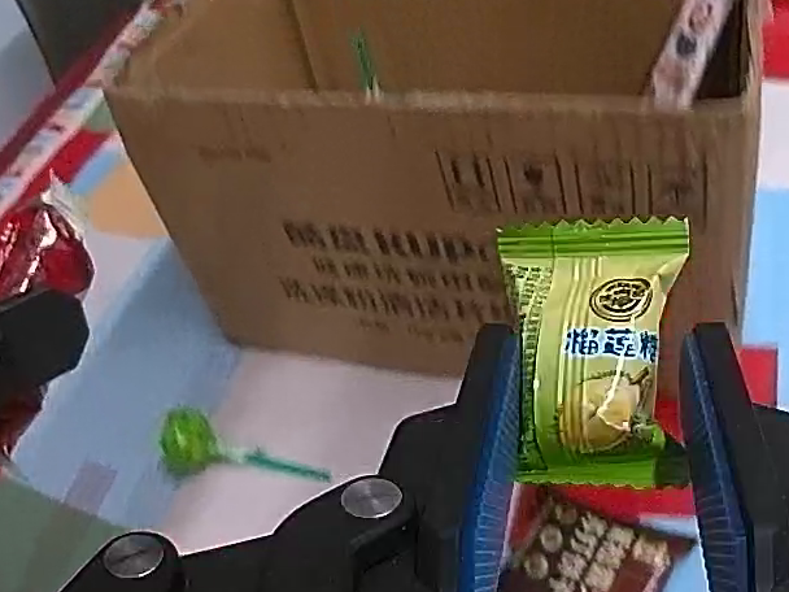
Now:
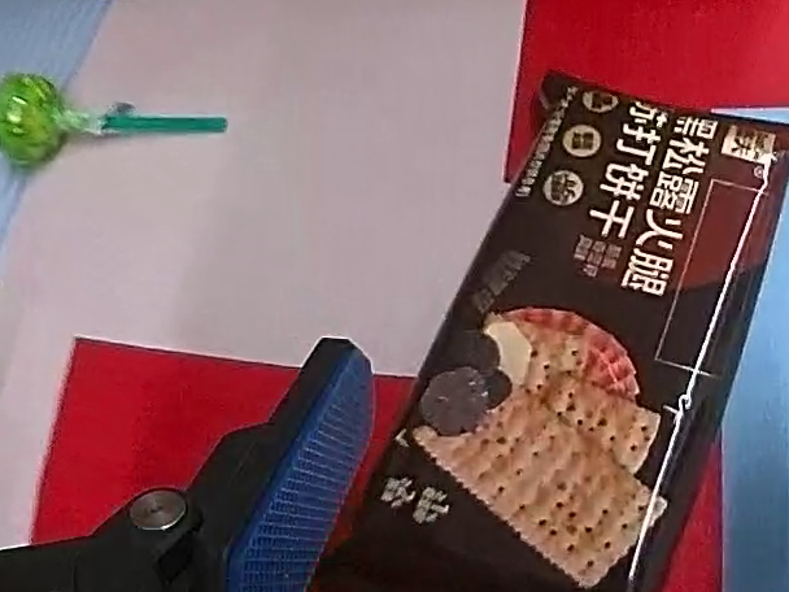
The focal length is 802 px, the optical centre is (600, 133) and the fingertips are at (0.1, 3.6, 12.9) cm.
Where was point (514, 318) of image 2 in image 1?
out of view
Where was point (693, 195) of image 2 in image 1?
[611, 579]
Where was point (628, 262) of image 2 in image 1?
out of view
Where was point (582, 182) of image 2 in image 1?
[547, 563]
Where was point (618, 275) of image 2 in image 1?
out of view
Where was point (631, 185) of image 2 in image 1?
[575, 569]
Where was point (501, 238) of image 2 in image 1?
[497, 589]
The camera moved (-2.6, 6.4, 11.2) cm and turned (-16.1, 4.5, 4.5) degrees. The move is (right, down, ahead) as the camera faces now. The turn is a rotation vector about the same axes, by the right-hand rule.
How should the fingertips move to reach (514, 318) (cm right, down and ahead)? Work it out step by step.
Same point in image 1: out of view, so can't triangulate
Depth by eye ≈ 13.9 cm
Right of the camera = (x − centre x) × depth ÷ focal length = (514 − 600) × 13.9 ÷ 802 = -1.5 cm
Down from the camera = (y − centre y) × depth ÷ focal length = (318 − 133) × 13.9 ÷ 802 = 3.2 cm
From the fingertips = (right, down, depth) − fingertips = (-1.5, 3.2, 13.9) − (0.1, 3.6, 12.9) = (-1.6, -0.4, 1.0) cm
Would closing now pinch that exact spot? maybe
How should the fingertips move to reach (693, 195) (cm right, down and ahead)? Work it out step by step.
Same point in image 1: (611, 579)
Lens distortion: too large to triangulate
Depth by eye ≈ 15.2 cm
Right of the camera = (x − centre x) × depth ÷ focal length = (693 − 600) × 15.2 ÷ 802 = 1.8 cm
Down from the camera = (y − centre y) × depth ÷ focal length = (195 − 133) × 15.2 ÷ 802 = 1.2 cm
From the fingertips = (right, down, depth) − fingertips = (1.8, 1.2, 15.2) − (0.1, 3.6, 12.9) = (1.7, -2.4, 2.3) cm
Would closing now pinch that exact spot? no
